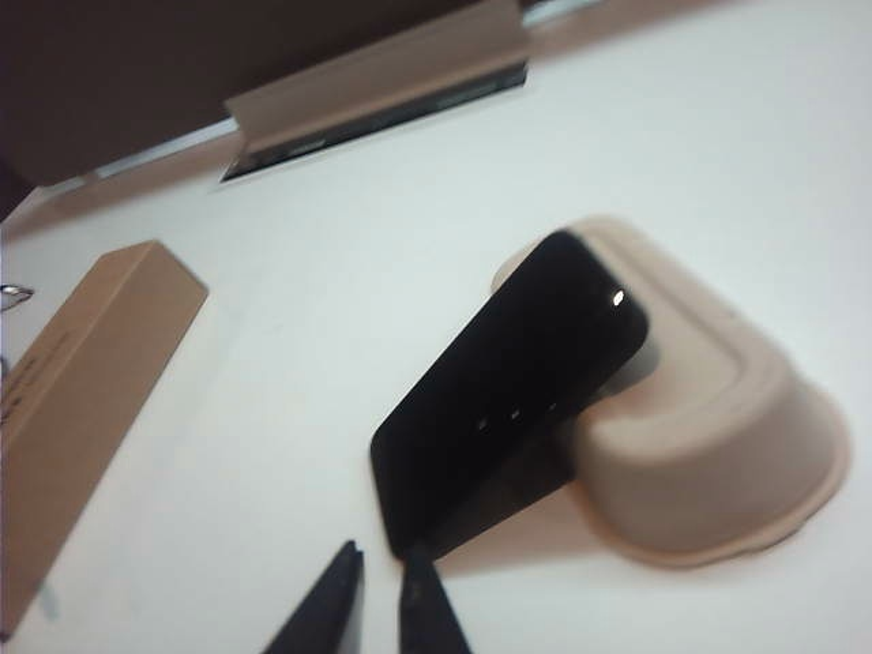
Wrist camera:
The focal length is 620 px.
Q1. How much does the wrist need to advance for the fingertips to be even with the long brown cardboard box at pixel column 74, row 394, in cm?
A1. 27.3 cm

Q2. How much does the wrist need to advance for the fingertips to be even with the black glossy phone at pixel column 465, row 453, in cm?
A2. 14.3 cm

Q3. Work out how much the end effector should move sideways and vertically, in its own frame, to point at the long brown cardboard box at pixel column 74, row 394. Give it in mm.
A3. left 251 mm, down 183 mm

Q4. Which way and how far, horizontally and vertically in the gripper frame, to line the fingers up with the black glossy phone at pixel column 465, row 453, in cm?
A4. right 1.5 cm, down 11.0 cm

